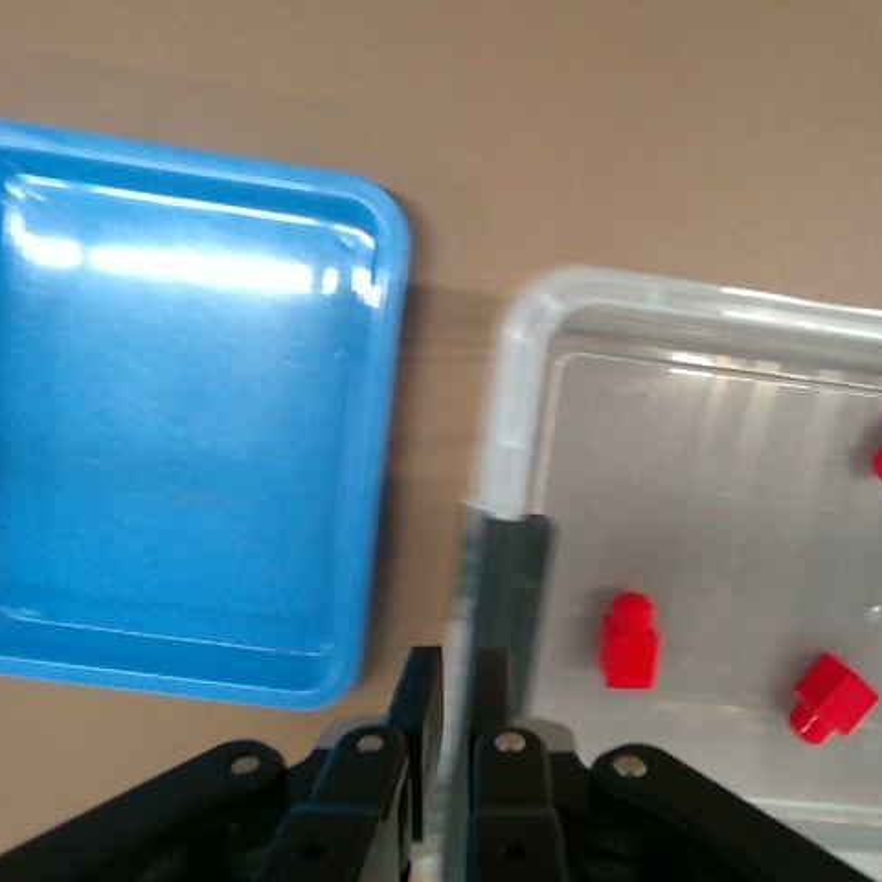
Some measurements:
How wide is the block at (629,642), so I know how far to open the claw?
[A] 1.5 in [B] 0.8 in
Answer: A
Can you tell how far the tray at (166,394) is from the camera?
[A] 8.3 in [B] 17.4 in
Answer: B
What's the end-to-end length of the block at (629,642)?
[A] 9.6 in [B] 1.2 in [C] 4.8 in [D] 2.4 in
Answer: D
